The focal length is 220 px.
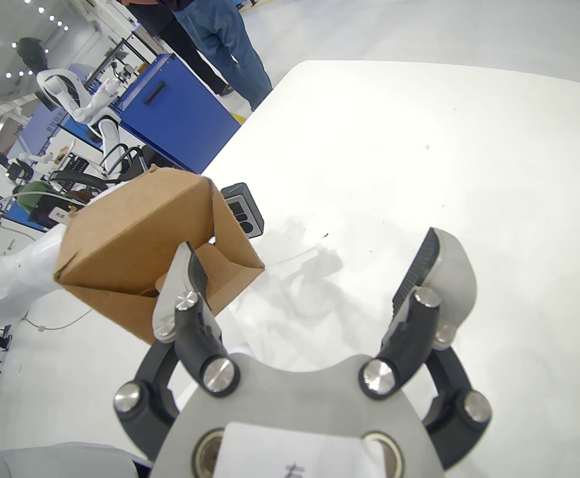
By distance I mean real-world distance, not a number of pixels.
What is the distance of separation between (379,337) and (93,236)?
285 mm

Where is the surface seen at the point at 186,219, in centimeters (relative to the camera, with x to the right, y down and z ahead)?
(-6.9, -0.7, 13.7)

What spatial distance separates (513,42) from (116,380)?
3.35 metres

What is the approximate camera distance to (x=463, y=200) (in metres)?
0.28

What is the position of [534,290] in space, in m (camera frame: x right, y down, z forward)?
(0.241, 0.061, 0.209)

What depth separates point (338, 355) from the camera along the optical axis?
0.27 m

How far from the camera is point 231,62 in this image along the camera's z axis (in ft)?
4.61

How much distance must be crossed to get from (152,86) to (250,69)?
68.8cm

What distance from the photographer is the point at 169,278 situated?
0.320ft

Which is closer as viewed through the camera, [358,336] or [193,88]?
[358,336]

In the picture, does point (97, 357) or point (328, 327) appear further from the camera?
point (97, 357)

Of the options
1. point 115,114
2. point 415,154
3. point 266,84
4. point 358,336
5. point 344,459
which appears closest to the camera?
point 344,459

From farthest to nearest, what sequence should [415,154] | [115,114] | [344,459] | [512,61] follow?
[115,114] → [512,61] → [415,154] → [344,459]

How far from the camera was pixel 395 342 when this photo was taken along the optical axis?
6.3 centimetres

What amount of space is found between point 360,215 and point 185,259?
0.924ft

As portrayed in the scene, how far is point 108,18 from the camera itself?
11.739 ft

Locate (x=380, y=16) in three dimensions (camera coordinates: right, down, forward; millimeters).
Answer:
(753, -1906, 1843)

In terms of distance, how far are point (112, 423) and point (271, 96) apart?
2.18m

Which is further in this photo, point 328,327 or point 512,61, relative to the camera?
point 512,61

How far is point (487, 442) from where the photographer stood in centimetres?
17.8

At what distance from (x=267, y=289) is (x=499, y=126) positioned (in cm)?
41.4

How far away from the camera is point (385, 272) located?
0.936ft

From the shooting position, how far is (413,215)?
30.1 centimetres
